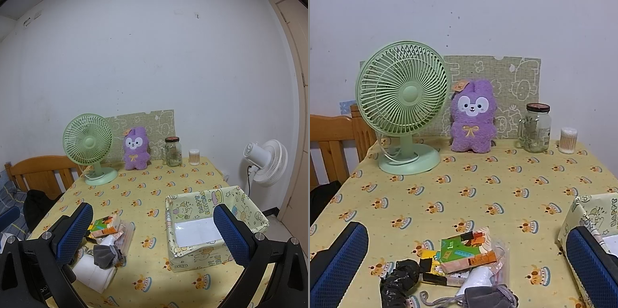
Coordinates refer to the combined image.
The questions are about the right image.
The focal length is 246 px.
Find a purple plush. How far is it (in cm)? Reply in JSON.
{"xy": [473, 121], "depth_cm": 70.8}
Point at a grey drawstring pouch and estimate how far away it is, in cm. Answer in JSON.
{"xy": [487, 306], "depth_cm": 22.1}
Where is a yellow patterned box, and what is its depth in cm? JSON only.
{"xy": [611, 219], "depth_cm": 34.3}
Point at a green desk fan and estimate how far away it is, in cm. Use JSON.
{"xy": [404, 111], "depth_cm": 51.4}
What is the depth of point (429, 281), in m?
0.305
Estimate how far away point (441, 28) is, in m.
0.695
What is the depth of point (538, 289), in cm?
29.8
